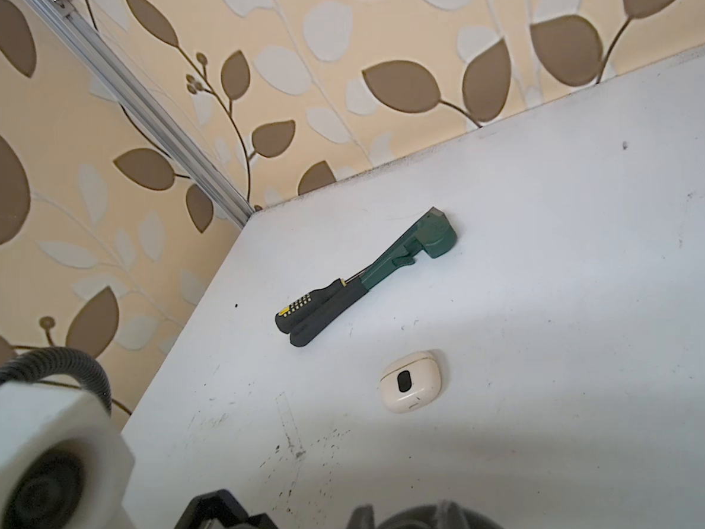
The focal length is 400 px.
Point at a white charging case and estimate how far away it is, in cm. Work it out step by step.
Location: (412, 376)
Edges: (380, 393), (440, 371)
Span in pixels = √((440 - 380)² + (393 - 371)²) = 64 px
Real span ≈ 5.4 cm
Depth = focal length × real span / span in pixels = 400 × 5.4 / 64 = 33.8 cm
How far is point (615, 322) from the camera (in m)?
0.301
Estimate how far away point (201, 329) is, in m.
0.609
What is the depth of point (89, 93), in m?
0.630
